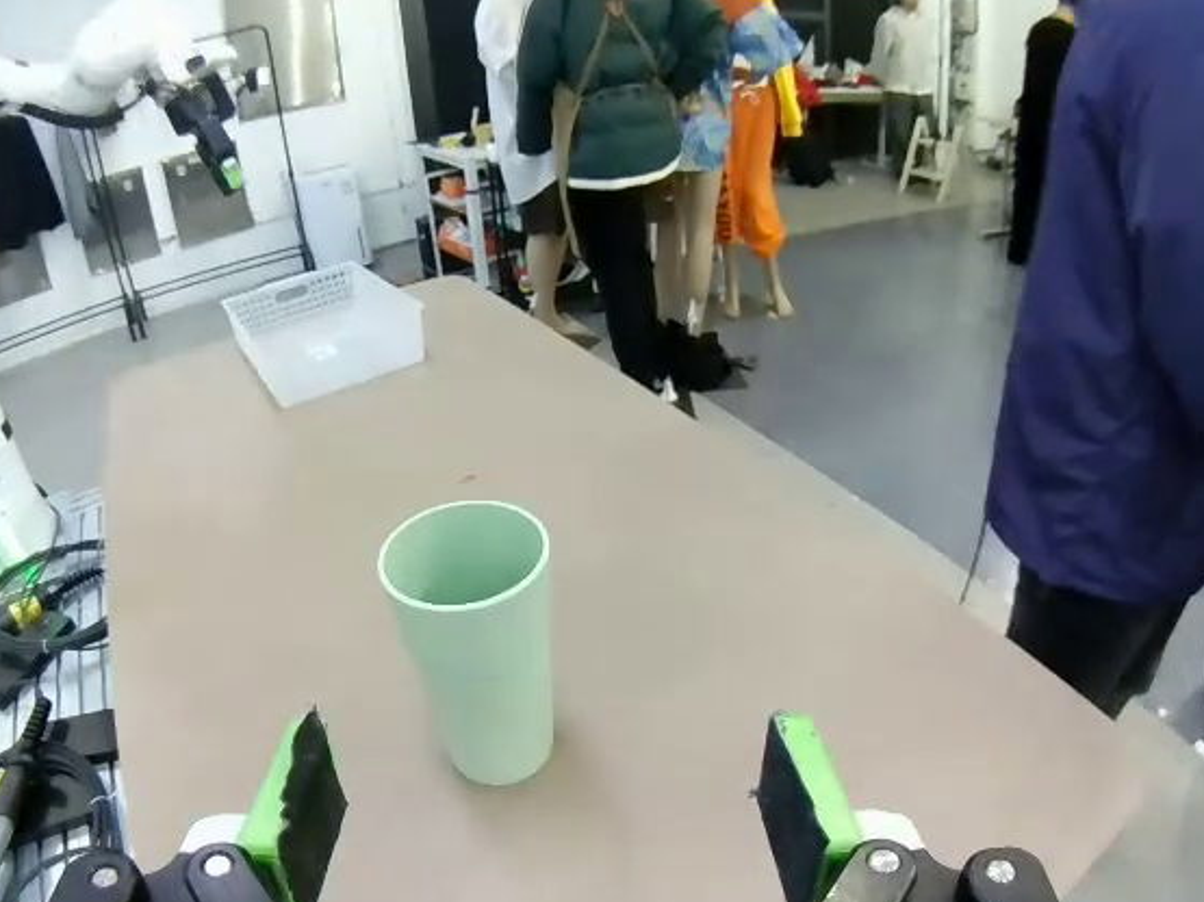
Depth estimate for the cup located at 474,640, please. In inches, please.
It's roughly 14.5 inches from the lens.
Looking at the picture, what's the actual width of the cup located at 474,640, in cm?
The cup located at 474,640: about 7.3 centimetres.
